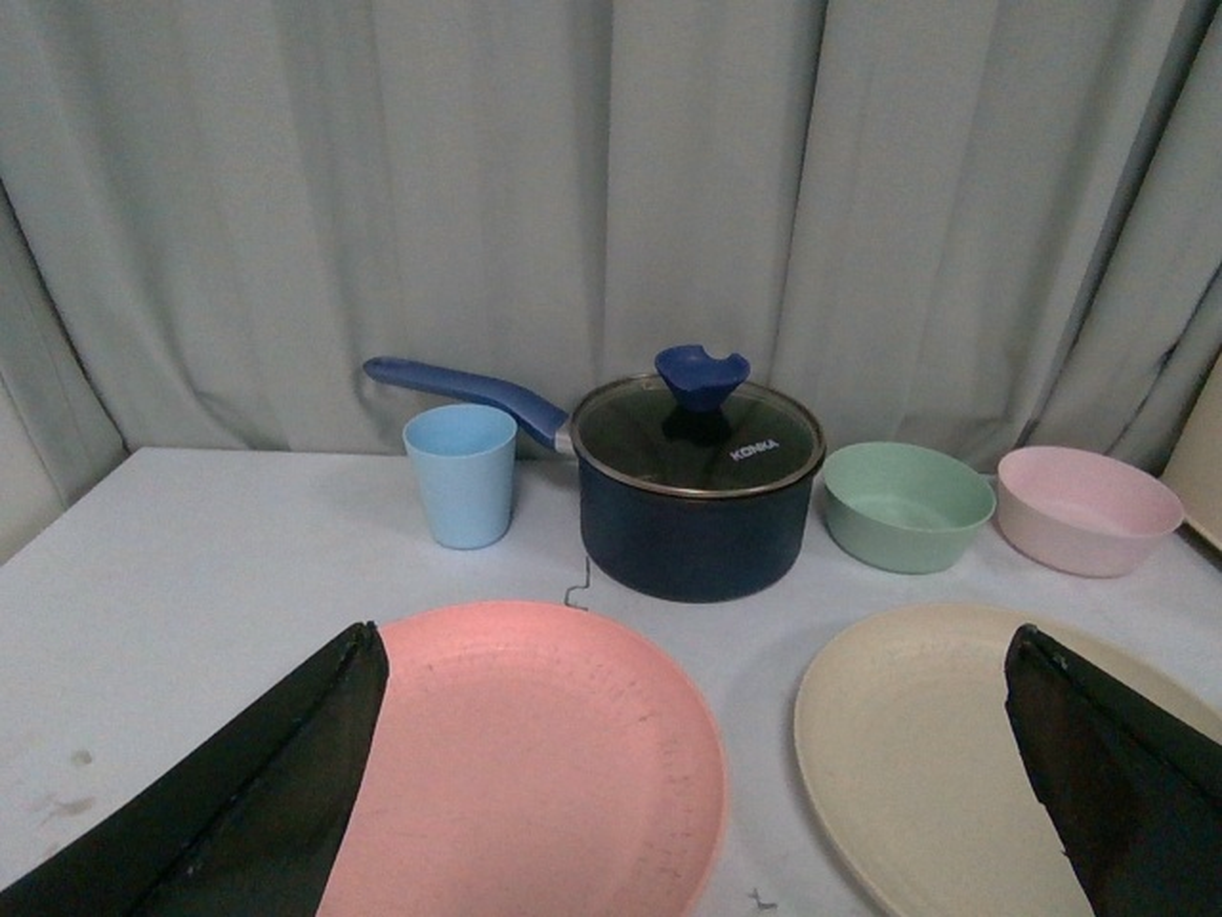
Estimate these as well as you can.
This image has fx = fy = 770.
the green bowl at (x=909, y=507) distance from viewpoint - 59.0 centimetres
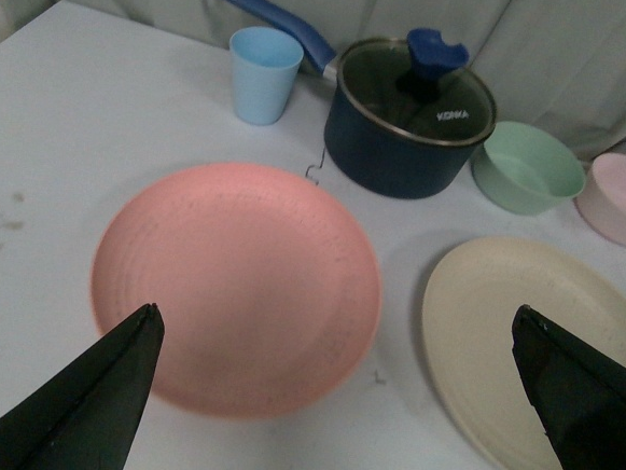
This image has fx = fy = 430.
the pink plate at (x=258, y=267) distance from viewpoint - 37.1 centimetres
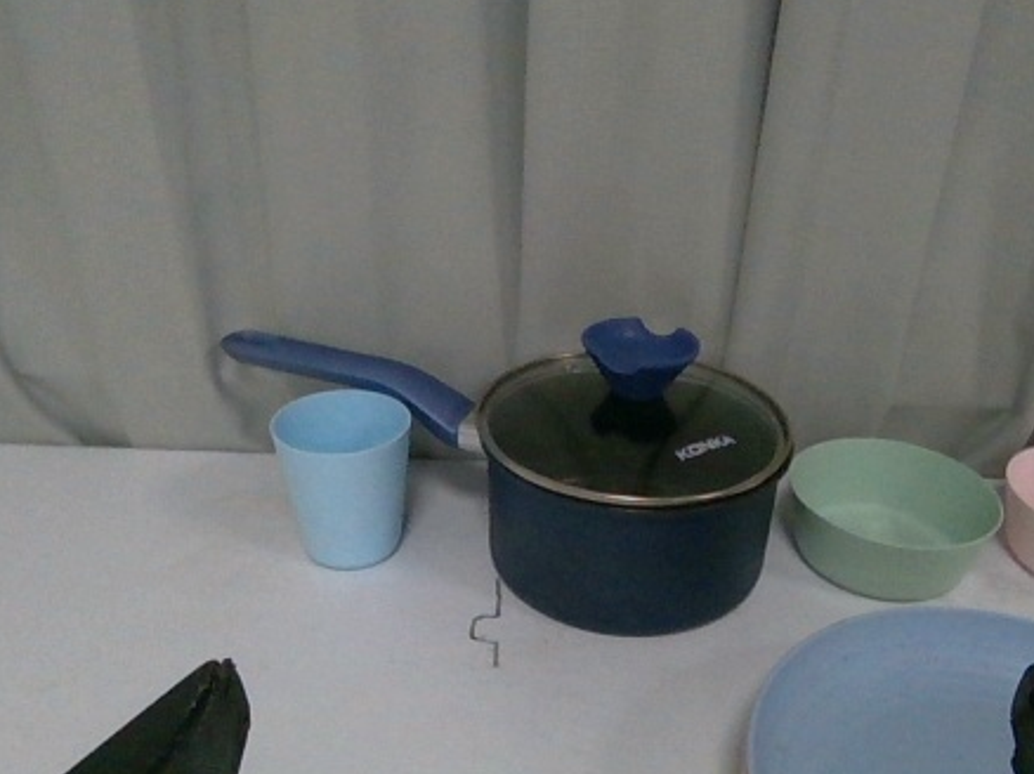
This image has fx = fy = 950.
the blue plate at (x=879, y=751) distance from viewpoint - 41.7 centimetres
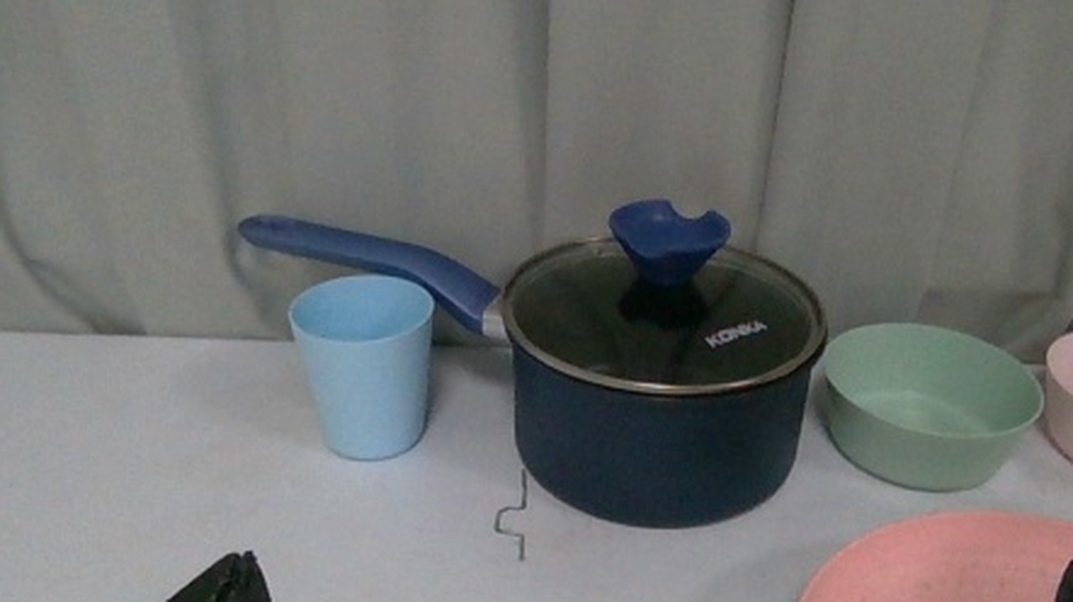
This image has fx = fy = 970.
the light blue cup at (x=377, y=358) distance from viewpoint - 49.5 centimetres
